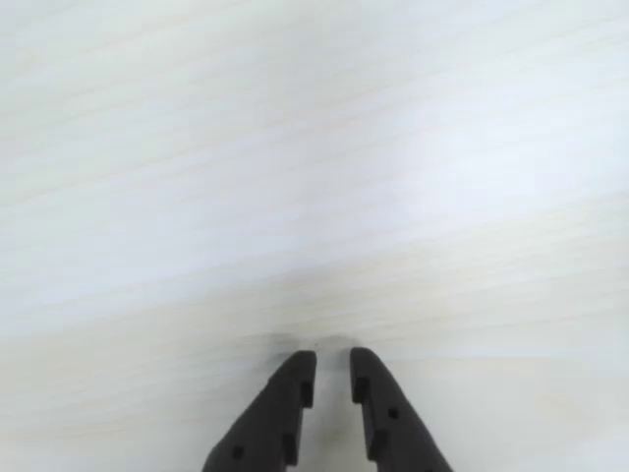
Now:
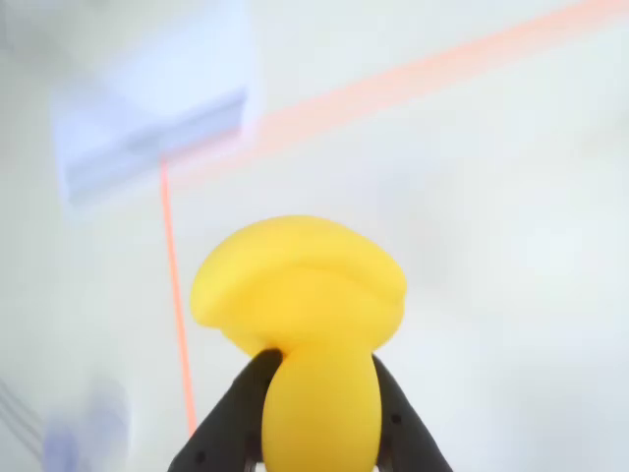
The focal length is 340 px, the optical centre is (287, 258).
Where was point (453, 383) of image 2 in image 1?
[77, 67]
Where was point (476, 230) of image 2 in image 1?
out of view
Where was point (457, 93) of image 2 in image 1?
out of view
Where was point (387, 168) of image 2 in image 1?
out of view
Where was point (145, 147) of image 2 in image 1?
out of view
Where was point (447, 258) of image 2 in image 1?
out of view
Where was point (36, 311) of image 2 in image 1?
out of view
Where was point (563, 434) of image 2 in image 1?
[256, 124]
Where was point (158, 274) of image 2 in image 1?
out of view
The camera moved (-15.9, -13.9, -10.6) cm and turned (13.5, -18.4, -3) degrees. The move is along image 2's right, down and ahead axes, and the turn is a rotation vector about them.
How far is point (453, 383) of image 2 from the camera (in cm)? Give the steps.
Same point in image 1: (77, 67)
Lens distortion: small
Without the rotation = (77, 67) rotated by (-13.5, 18.4, 3) degrees = (224, 171)
Parallax in x = 224 − 453 = -229 px
Pixels from centre = 224 − 287 = -63 px
Depth = (focal length × move right − pixels from centre × move ahead) ÷ parallax = (340 × (-15.9) − (-63) × (-10.6)) ÷ (-229) = (-5406 − 667.8) ÷ (-229) = -6073.8 ÷ (-229) = 26.5 cm
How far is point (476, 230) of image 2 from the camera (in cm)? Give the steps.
Same point in image 1: out of view, so can't triangulate
Depth ≈ 28.3 cm
